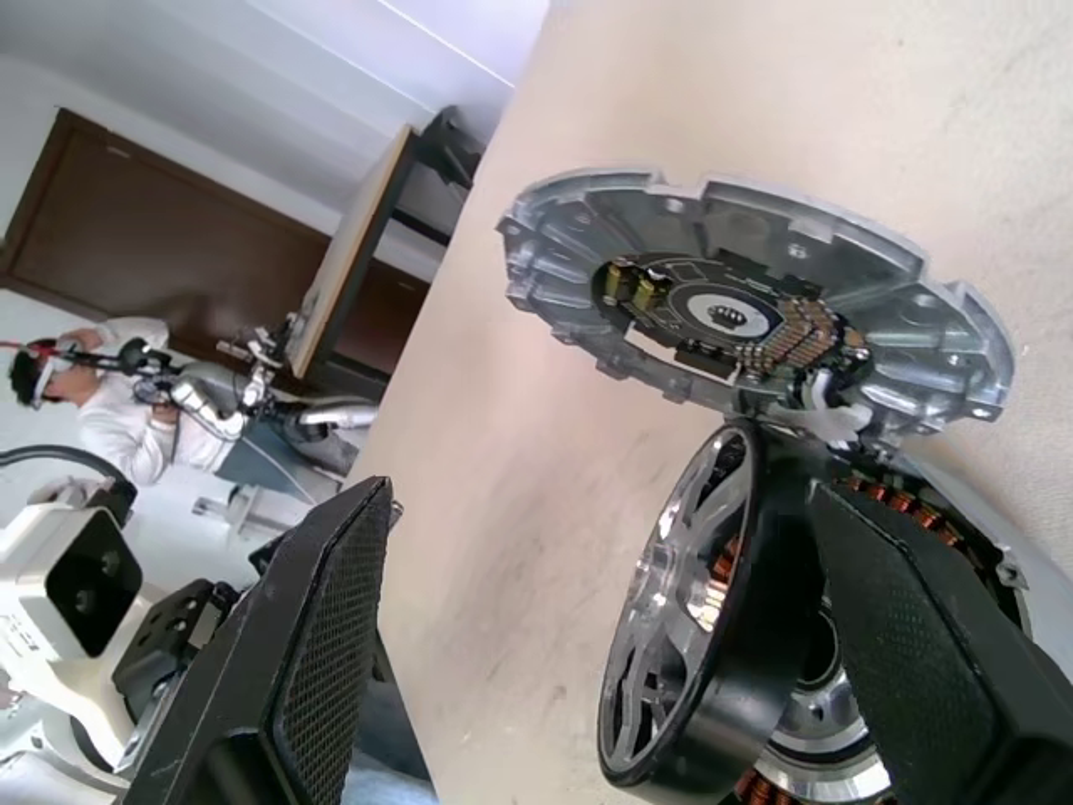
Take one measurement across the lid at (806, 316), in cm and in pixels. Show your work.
True size ≈ 8.5 cm
Edges: (503, 235), (1012, 371)
Size in the image = √((1012 − 503)² + (371 − 235)²) = 527 px
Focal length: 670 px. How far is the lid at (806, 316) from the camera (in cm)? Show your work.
Depth = focal length × true size / size in the image = 670 × 8.5 / 527 = 10.8 cm
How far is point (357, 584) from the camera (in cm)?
8.9
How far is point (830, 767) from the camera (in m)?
0.124
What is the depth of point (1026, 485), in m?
0.136
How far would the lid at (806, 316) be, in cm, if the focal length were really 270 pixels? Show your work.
Depth = focal length × true size / size in the image = 270 × 8.5 / 527 = 4.4 cm
